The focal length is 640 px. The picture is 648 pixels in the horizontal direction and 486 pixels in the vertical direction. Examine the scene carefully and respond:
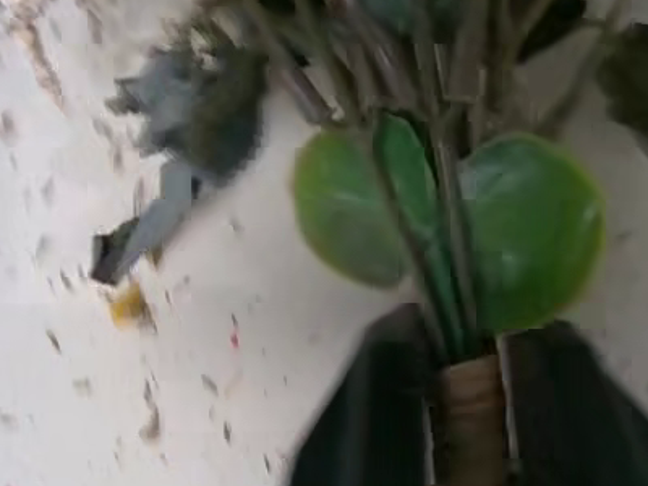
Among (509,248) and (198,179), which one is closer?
(509,248)

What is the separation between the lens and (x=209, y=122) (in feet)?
0.37

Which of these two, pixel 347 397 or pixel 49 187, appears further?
pixel 49 187

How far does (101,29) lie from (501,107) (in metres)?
0.10

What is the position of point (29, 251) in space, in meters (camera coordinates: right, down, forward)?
(-0.063, 0.002, 0.146)

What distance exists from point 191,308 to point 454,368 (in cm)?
6.4

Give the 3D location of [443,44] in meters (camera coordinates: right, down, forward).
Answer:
(0.018, -0.029, 0.095)

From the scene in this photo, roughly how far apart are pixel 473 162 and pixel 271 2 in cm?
4.9

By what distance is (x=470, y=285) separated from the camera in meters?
0.09

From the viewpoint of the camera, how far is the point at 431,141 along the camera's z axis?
9.5 cm

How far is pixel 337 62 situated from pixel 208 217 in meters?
0.05

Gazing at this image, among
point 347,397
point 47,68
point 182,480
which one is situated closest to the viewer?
point 347,397

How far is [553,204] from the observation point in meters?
0.09

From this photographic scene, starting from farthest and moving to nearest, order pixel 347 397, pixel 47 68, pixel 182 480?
1. pixel 47 68
2. pixel 182 480
3. pixel 347 397

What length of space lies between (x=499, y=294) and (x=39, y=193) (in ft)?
0.35

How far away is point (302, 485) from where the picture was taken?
2.75 inches

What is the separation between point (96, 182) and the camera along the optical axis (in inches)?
5.70

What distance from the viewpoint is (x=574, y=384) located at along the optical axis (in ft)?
0.25

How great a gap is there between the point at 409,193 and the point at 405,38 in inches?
0.91

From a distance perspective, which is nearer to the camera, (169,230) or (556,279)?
(556,279)

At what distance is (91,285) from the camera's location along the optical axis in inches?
5.52

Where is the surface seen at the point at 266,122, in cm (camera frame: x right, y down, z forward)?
(-1.2, -2.5, 13.8)

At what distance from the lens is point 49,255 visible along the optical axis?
5.68 inches
